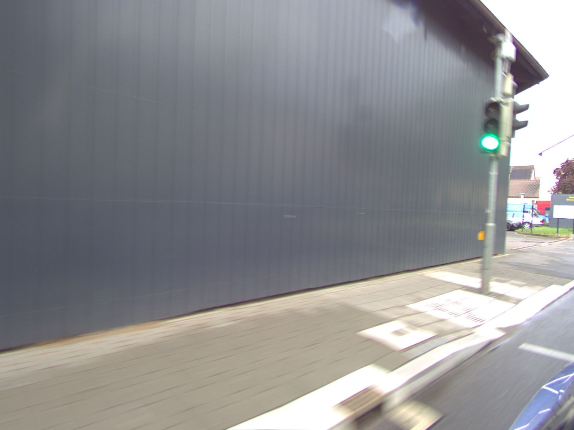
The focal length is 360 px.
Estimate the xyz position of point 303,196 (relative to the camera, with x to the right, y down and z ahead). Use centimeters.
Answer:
(24, -26, 526)

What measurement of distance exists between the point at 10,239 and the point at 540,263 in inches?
460

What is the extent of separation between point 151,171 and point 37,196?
1049 millimetres

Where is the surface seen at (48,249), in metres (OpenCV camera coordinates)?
(-2.10, 0.29, 3.03)

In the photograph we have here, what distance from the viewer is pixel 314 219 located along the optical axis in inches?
215

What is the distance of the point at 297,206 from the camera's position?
5.22 meters

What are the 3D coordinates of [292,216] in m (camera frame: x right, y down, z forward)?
(0.09, 0.02, 5.14)

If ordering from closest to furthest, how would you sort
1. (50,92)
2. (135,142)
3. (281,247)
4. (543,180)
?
(50,92)
(135,142)
(281,247)
(543,180)

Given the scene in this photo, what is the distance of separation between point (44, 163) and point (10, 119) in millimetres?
402

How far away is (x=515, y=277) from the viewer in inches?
309

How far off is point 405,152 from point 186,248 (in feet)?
16.4

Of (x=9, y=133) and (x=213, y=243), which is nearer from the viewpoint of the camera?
(x=9, y=133)

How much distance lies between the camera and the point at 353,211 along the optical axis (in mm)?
6109

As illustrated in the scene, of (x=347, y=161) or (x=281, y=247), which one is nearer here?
(x=281, y=247)

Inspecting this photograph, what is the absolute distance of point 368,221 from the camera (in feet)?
21.3

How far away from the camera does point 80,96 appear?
315 cm

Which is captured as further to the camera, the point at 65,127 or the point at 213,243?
the point at 213,243

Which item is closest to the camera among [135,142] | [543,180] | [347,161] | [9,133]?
[9,133]

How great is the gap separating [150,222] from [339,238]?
3.19 m

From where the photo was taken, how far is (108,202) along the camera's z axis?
3.38 m

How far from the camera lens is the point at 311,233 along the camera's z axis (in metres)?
5.40

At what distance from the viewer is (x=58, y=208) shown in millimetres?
3069

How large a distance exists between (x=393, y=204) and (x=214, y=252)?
4.05 metres
